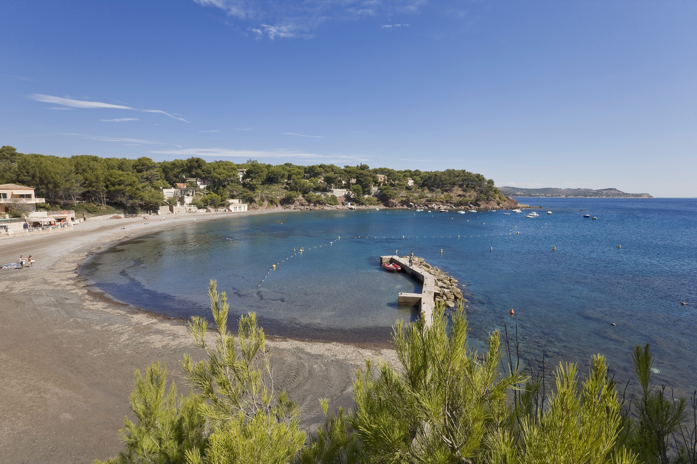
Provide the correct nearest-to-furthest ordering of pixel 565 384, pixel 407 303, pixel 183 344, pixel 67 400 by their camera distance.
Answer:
pixel 565 384 → pixel 67 400 → pixel 183 344 → pixel 407 303

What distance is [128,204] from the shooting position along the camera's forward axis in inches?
2719

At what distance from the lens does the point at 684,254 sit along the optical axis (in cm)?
3669

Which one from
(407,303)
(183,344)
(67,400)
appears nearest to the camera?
(67,400)

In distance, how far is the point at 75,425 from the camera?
9.20 meters

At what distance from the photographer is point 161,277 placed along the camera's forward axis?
28.3 metres

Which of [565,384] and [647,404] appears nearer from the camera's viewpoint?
[565,384]

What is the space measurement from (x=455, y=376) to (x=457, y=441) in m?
0.60

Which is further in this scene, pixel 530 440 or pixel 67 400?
pixel 67 400

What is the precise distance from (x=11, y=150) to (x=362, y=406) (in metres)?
85.7

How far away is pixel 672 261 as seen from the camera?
33.2 metres

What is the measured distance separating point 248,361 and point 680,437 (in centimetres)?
1292

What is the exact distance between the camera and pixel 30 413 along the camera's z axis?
9.77 meters

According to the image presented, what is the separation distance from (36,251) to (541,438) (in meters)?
46.4

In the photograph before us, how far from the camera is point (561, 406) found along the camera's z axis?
7.10 feet

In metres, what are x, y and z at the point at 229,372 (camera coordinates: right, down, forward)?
(-1.75, 2.07, 4.65)

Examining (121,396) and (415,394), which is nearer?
(415,394)

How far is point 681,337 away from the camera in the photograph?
1652 centimetres

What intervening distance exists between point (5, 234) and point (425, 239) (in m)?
55.9

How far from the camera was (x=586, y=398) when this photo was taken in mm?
2287

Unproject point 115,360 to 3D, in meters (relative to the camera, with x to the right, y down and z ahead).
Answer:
(-9.61, 5.33, 13.07)

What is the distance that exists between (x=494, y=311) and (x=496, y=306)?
119 cm

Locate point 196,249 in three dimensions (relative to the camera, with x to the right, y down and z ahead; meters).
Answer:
(-19.53, 2.19, 40.53)
